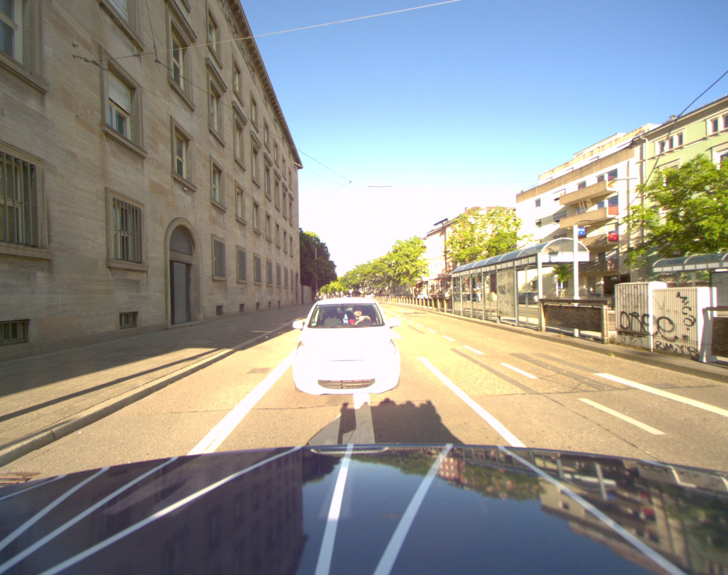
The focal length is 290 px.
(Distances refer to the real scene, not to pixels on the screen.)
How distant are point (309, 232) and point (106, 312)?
5387cm

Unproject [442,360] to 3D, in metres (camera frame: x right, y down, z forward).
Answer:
(1.90, 1.78, 7.18)

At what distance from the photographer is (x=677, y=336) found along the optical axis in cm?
579

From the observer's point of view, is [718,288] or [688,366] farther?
[718,288]

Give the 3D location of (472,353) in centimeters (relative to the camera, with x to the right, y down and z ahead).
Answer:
(283, 175, 779)

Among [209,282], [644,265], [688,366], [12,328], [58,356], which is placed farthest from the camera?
[644,265]

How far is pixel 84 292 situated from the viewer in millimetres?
7763

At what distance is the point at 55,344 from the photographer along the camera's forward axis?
6.90 metres

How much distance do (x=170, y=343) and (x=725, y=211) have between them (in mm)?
31792

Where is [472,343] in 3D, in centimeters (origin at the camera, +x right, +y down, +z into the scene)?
(339, 176, 931)

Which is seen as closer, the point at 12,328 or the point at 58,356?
the point at 12,328

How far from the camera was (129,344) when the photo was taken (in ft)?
28.8

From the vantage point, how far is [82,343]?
760cm

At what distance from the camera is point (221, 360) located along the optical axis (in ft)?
24.2

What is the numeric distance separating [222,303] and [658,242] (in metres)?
32.3

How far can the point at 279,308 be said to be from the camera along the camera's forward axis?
2918 cm

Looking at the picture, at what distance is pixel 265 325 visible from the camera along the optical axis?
15.1 meters

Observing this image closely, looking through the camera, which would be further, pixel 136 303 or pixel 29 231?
pixel 136 303

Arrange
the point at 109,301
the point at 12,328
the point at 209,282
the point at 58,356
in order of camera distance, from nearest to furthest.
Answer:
the point at 12,328, the point at 58,356, the point at 109,301, the point at 209,282

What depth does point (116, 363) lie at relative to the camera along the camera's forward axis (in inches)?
259

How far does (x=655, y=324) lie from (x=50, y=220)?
1392cm

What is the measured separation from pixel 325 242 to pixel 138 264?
172 ft

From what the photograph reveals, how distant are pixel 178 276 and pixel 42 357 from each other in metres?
6.30
